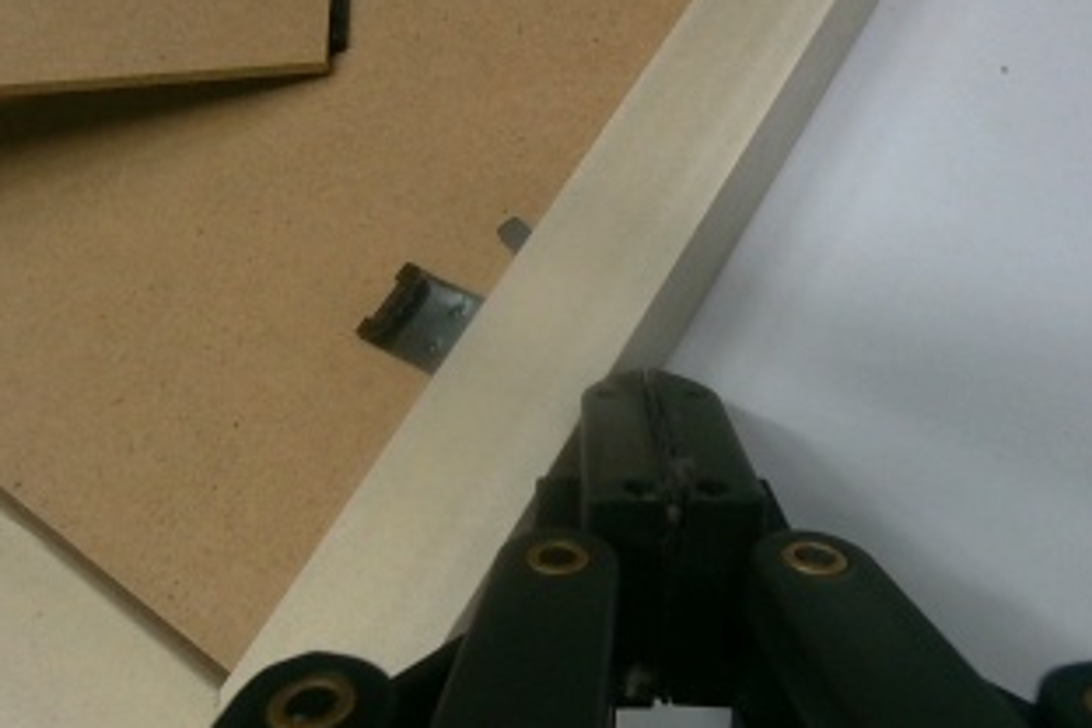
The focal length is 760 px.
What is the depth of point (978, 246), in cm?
11.6
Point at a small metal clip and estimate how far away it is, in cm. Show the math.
Pixel: (418, 313)
Opposite edges: (393, 355), (444, 280)
Span in pixels = √((444 - 393)² + (355 - 280)²) = 91 px
True span ≈ 1.6 cm
Depth = focal length · true span / span in pixels = 760 · 1.6 / 91 = 13.4 cm
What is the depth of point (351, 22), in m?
0.19
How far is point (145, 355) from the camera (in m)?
0.16
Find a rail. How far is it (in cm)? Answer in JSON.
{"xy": [596, 313], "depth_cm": 10.8}
